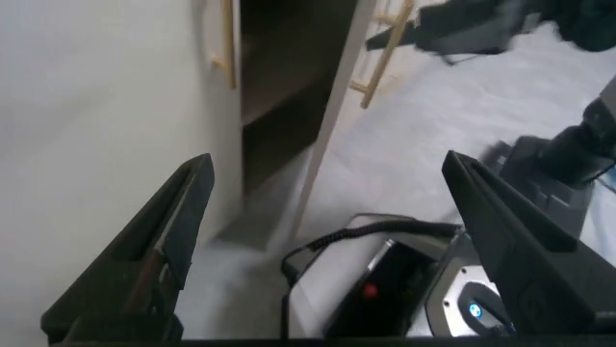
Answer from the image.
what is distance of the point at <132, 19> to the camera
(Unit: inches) 10 inches
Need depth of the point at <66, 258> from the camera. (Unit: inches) 15 inches
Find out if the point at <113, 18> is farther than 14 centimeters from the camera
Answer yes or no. yes
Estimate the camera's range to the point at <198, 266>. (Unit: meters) 0.77 meters
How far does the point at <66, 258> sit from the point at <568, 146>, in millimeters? 749 millimeters
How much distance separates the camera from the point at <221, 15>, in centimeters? 33 centimeters
